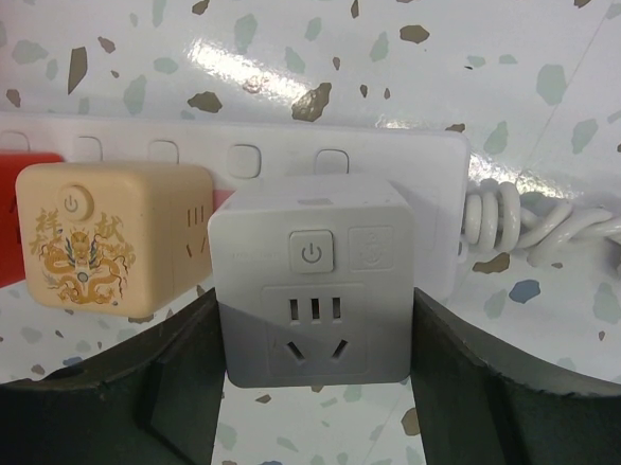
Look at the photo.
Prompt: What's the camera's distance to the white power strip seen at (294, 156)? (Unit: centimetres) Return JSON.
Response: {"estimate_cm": 19.5}

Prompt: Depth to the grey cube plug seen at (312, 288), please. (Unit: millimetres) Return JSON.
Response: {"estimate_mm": 121}

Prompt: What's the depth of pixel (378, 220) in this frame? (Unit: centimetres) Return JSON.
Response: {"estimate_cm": 11.5}

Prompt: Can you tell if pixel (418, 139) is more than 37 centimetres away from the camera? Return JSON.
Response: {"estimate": false}

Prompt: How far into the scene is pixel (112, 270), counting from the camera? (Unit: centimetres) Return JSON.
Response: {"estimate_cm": 15.5}

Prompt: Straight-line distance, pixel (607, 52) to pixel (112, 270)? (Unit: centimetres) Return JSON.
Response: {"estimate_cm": 23.5}

